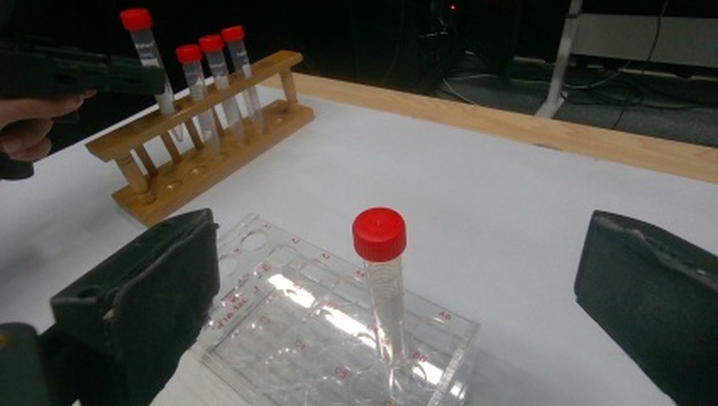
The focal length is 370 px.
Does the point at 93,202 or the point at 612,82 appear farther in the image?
the point at 612,82

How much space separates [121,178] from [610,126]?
1687mm

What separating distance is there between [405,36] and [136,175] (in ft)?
4.699

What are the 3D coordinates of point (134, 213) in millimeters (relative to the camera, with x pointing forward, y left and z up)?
(353, 216, -11)

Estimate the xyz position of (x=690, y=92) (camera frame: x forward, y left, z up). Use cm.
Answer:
(159.1, -144.1, 48.1)

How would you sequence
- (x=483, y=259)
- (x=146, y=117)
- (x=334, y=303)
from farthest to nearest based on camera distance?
1. (x=146, y=117)
2. (x=483, y=259)
3. (x=334, y=303)

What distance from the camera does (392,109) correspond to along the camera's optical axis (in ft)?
1.719

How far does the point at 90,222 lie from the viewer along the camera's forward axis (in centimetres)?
37.1

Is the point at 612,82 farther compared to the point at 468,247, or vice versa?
the point at 612,82

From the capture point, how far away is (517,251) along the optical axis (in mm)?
284

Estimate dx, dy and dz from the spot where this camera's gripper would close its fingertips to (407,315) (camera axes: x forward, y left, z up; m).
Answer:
(0.063, -0.014, -0.047)

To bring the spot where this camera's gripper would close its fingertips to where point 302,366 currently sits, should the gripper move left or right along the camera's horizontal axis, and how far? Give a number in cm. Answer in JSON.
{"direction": "left", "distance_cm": 3.4}

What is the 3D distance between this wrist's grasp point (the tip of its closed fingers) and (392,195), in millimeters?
239

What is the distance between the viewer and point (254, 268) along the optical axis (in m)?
0.208

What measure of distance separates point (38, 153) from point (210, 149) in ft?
0.476

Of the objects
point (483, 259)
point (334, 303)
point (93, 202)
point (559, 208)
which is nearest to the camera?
point (334, 303)

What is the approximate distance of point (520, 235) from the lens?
29.4 cm

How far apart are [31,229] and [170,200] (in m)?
0.153

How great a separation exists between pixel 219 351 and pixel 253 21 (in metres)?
1.657

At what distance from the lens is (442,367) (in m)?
0.153

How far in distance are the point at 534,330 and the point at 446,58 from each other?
190.2 cm

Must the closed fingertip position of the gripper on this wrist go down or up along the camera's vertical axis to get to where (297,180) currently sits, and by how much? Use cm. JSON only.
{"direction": "up", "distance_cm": 3.0}

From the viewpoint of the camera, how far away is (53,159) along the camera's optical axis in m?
0.482

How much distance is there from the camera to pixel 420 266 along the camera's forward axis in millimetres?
283

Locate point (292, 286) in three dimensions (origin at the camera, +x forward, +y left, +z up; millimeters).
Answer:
(196, 35, -45)

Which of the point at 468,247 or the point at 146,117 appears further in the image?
the point at 146,117

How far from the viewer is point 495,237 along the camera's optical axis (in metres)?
0.296
